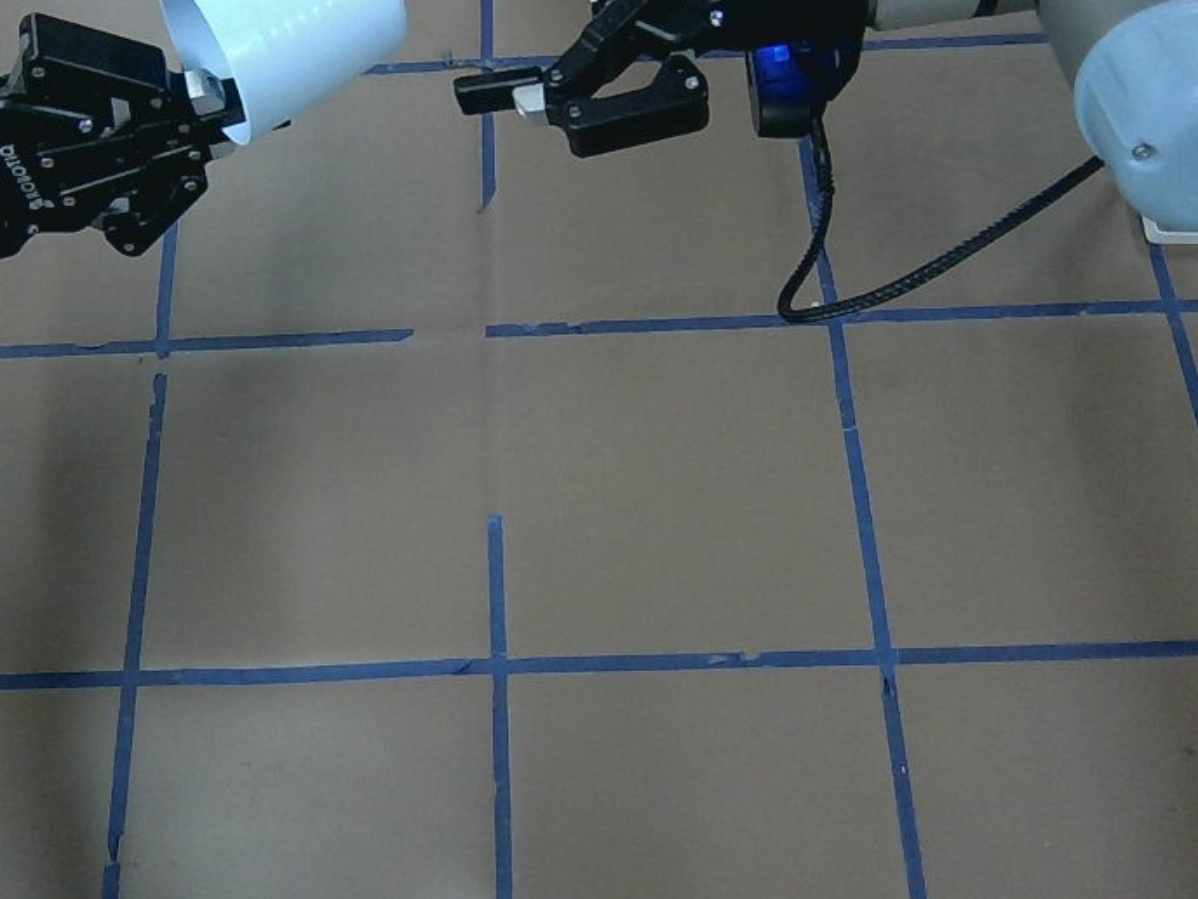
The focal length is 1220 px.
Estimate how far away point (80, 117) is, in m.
0.503
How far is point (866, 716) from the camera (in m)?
0.764
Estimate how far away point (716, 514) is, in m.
0.821
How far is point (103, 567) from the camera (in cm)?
82.9
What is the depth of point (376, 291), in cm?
90.3
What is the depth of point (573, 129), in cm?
49.8
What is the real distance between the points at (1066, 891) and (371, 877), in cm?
41.2
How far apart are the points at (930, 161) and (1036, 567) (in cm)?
31.1
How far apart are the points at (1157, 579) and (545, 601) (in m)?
0.397
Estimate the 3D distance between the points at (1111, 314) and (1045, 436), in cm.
11.0
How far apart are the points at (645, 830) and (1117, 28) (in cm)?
53.3
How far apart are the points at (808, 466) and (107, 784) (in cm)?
50.4
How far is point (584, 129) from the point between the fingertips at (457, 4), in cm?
9.0
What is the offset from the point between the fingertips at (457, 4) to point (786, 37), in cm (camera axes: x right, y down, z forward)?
13.7, 2.3, -3.2
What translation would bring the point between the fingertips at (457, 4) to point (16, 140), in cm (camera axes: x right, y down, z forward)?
-18.1, 6.6, -3.7
